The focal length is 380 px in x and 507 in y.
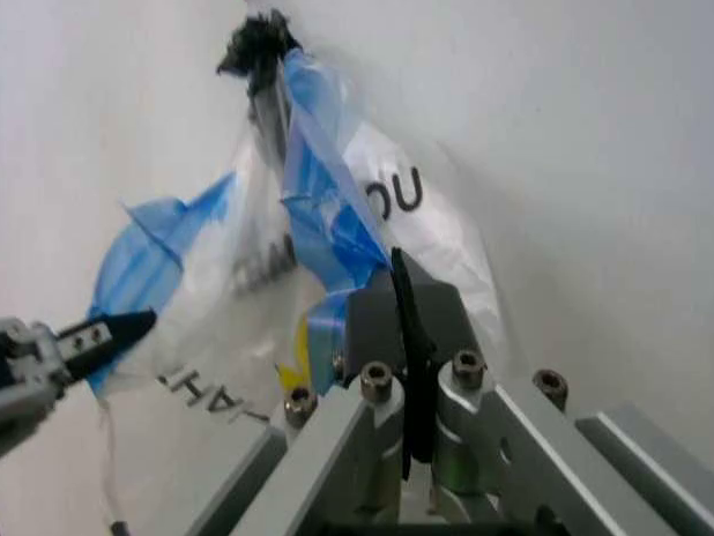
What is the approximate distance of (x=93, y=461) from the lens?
596 millimetres

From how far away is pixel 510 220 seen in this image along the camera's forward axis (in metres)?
0.36

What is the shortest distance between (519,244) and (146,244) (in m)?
0.32

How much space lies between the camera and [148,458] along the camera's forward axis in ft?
1.82

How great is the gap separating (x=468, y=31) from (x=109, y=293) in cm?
34.8

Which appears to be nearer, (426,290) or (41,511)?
(426,290)

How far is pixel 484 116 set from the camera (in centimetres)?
36.2

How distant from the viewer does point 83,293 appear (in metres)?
0.56

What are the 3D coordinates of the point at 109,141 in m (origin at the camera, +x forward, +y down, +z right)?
(0.508, -0.130, -0.339)

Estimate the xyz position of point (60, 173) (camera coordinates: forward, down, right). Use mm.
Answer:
(543, -104, -435)

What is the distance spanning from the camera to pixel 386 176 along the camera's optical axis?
1.122 ft

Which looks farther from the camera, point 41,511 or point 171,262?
point 41,511

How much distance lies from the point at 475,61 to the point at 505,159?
2.99 inches

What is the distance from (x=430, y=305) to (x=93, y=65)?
1.906ft

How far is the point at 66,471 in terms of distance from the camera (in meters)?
0.62

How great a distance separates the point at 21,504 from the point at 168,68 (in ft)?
2.19

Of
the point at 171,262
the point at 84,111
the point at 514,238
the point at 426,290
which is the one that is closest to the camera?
the point at 426,290

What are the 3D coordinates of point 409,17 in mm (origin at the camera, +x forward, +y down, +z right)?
(372, -186, 52)

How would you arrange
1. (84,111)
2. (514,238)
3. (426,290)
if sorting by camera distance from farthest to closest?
(84,111)
(514,238)
(426,290)

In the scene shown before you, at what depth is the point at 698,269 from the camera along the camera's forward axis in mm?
325

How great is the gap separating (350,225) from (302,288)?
277mm

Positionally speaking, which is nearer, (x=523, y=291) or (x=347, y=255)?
(x=347, y=255)

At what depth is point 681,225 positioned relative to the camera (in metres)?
0.33
